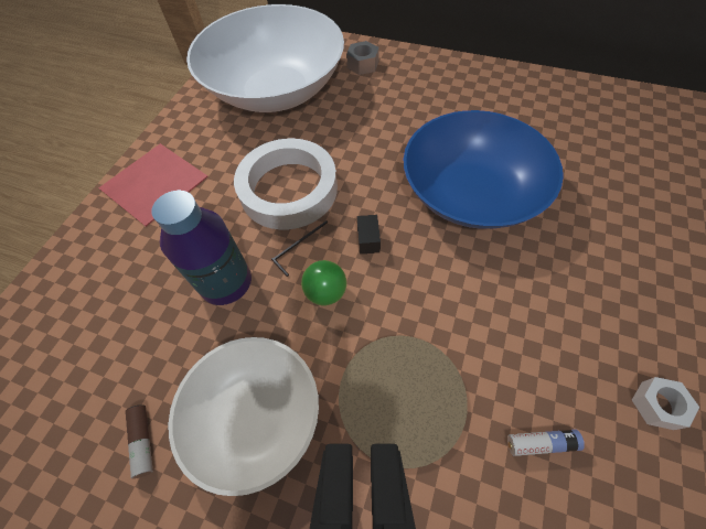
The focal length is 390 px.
(1) From where the camera stands, is the hex key at pixel 275,259 or the ball at pixel 323,282 closer?
Solution: The ball.
(2) i need the depth for the bowl at pixel 243,417
Solution: 30.7 centimeters.
(3) What's the distance to the block at pixel 368,234 from the camera position?
Solution: 36.9 centimeters.
(4) Given the spot at pixel 557,203 and the bottle at pixel 201,248, return the one closer to the camera.
Solution: The bottle at pixel 201,248.
(5) How far would I have to move to get from the ball at pixel 323,282 to the hex key at pixel 275,259 in a straight line?
Solution: 7.8 centimeters.
(6) Give an estimate of the distance between the coaster at pixel 404,399 and the battery at pixel 545,442.
Solution: 10.3 centimeters.
